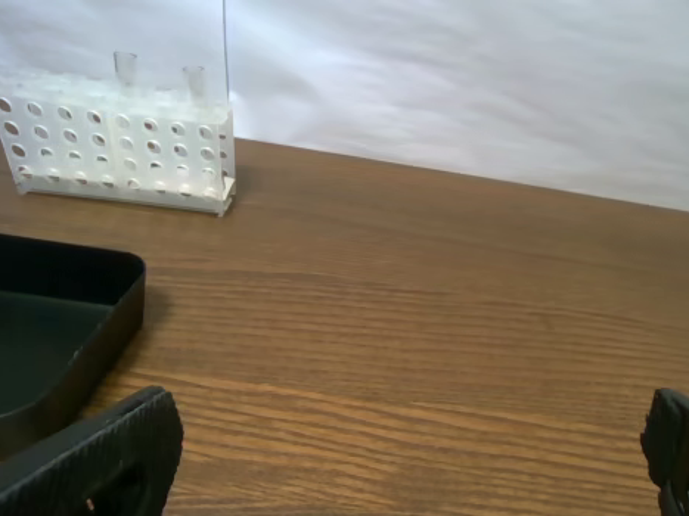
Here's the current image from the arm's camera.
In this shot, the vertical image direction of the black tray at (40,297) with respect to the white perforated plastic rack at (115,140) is down.
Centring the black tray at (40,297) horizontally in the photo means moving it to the right.
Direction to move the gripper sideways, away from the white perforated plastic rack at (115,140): right.
